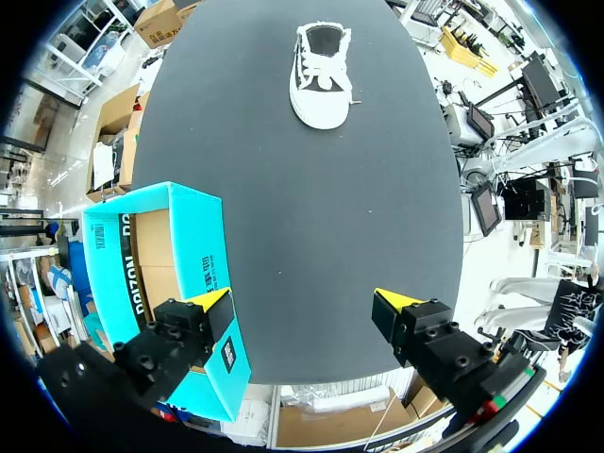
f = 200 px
Question: which of point 422,330 and the shoe does the camera see from farther away
Answer: shoe

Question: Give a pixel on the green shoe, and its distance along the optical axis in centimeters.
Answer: no green shoe in this image

